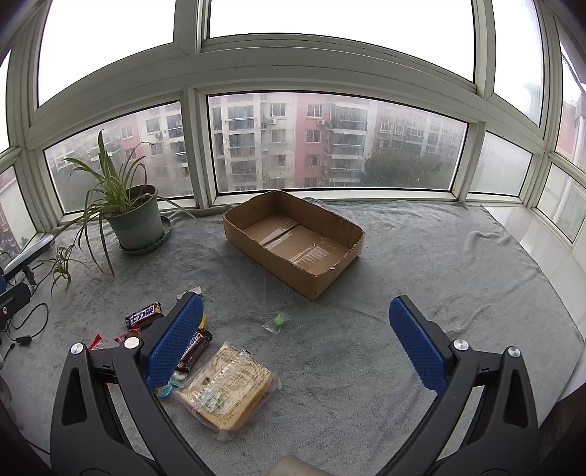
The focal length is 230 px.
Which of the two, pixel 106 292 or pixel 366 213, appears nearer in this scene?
pixel 106 292

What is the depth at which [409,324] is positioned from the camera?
8.7cm

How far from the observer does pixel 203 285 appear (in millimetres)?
380

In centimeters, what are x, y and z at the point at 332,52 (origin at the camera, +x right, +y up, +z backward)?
(8.2, 38.7, -36.8)

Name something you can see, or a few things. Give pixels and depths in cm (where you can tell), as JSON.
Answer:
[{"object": "small green candy", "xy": [277, 322], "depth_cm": 31.9}, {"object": "white sill", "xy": [531, 234]}, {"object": "packaged bread slice", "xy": [227, 390], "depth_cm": 20.5}, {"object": "potted spider plant", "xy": [133, 216], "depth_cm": 38.1}, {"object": "empty cardboard box", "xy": [293, 241], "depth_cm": 48.6}]

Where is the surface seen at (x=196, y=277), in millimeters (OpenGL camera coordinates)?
(-185, -87, -396)

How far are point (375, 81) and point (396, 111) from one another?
148 mm

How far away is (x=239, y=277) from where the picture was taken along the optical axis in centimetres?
40.2

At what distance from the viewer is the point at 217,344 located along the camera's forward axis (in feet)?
0.950

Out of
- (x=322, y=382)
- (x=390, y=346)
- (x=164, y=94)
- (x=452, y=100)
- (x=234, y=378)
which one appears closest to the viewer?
(x=234, y=378)

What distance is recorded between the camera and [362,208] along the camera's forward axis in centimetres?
61.8

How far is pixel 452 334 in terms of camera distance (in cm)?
28.7

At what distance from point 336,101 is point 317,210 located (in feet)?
0.959

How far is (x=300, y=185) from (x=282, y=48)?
379mm

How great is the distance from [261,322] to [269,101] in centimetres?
48.7

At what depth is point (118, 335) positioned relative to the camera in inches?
10.55

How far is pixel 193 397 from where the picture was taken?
0.640 feet

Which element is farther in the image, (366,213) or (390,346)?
(366,213)
